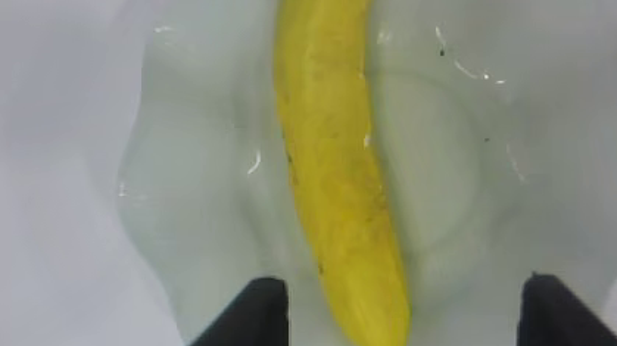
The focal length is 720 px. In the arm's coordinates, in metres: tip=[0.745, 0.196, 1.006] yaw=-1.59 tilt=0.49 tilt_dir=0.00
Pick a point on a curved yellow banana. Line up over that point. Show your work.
Curved yellow banana: pixel (321, 89)
Spot straight below the gripper: (400, 268)
Offset right in the picture ~ -0.033 m
Offset up in the picture ~ 0.075 m
Picture right, in the arm's axes = (cos(yaw), sin(yaw)) = (cos(-1.59), sin(-1.59)) = (-0.019, -1.000)
Picture up, in the arm's axes = (-sin(yaw), cos(yaw)) = (1.000, -0.019)
Move = offset right * picture right + offset up * picture up = -0.033 * (-0.019, -1.000) + 0.075 * (1.000, -0.019) = (0.076, 0.032) m
Goal = tip + move = (0.745, 0.196) + (0.076, 0.032) = (0.821, 0.228) m
Distance to move = sqrt(0.076**2 + 0.032**2) = 0.082 m
Lined up to begin with (within 0.02 m)? 0.082 >= 0.02, so no
